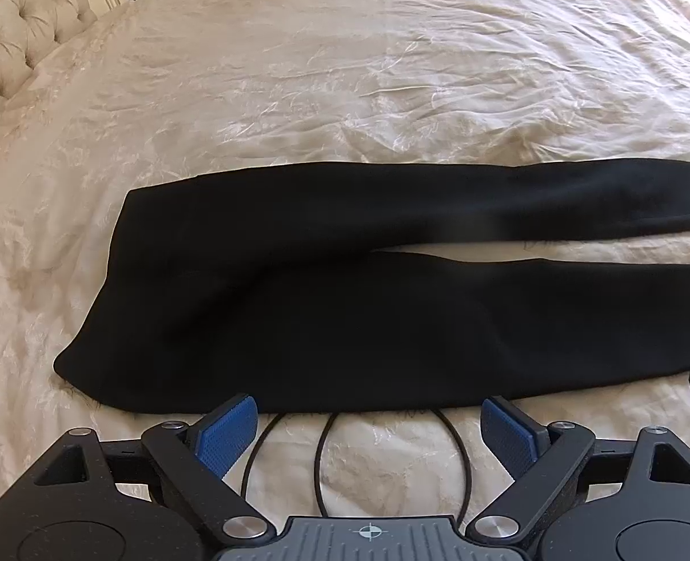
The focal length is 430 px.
Of the two, the spot at pixel column 654, row 538 and the spot at pixel column 18, row 318, which one is farther back? Format: JSON
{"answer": "spot at pixel column 18, row 318"}
how far away is the spot at pixel column 309, row 178 from the camera in this shot
Use mm. Format: JSON
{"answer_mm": 472}
Let me know the depth of the spot at pixel column 494, row 245. Use mm. Format: JSON
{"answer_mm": 395}
What's the spatial distance between the spot at pixel column 654, row 538 and the spot at pixel column 374, row 480? Use mm. Format: JSON
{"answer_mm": 261}
I'm wondering how far the spot at pixel column 411, row 206 is from the spot at pixel column 18, row 318. Use mm. Format: JSON
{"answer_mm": 570}
How far from the camera would you say the spot at pixel column 647, row 530 is? Use mm. Format: JSON
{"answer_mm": 47}
depth from camera for the spot at pixel column 374, row 480
Use mm. Format: JSON
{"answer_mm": 283}
Is the camera more than 900 mm away from the spot at pixel column 411, row 206? Format: JSON
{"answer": false}
